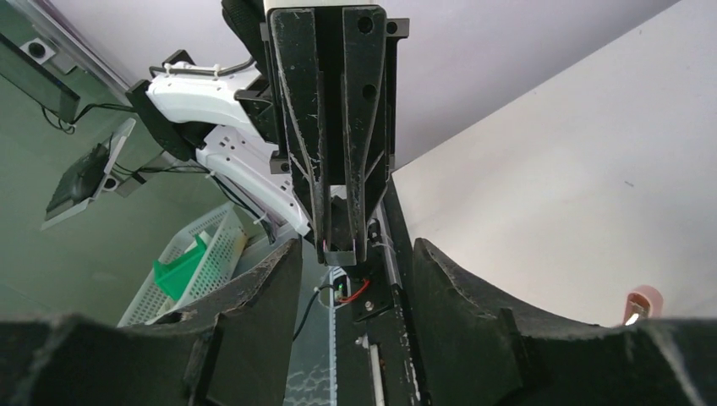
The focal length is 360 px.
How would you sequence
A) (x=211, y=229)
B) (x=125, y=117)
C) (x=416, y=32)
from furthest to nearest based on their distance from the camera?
(x=211, y=229), (x=125, y=117), (x=416, y=32)

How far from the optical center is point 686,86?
0.508m

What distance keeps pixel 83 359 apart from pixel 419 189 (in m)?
0.685

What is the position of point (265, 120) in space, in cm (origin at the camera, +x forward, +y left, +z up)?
(33.6, 8.9, 7.7)

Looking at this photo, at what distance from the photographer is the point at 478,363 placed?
66mm

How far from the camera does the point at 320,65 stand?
0.636 feet

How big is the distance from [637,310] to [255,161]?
18.55 inches

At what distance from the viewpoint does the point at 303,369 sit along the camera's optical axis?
556 mm

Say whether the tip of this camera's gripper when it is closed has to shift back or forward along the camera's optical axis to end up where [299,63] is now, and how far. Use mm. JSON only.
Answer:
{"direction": "forward", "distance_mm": 30}

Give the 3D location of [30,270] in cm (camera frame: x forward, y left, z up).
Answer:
(100.9, 92.8, -18.7)

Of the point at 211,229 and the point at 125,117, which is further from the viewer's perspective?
the point at 211,229

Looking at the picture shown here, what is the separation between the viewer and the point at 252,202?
0.879 m

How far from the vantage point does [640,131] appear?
0.500 meters

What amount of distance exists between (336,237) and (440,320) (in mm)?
79

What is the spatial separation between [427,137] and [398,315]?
449 mm

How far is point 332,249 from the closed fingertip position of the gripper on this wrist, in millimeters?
16

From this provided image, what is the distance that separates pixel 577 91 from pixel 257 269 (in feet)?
2.299

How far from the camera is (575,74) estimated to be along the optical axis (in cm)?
66.7

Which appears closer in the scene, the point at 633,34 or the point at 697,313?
the point at 697,313

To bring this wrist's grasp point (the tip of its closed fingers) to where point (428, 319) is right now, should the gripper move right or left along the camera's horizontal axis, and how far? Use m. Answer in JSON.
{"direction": "right", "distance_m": 0.022}

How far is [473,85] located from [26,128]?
3.351 ft

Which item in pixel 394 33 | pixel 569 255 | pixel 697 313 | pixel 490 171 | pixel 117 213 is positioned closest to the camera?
pixel 394 33

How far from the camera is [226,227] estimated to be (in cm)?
91.5

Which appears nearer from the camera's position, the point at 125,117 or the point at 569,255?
the point at 569,255

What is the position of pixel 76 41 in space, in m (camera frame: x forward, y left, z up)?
(0.653, 0.518, 0.295)

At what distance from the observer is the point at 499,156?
63.5cm

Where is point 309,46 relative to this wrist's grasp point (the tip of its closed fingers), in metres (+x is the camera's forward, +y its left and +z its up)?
(0.029, 0.024, 0.094)
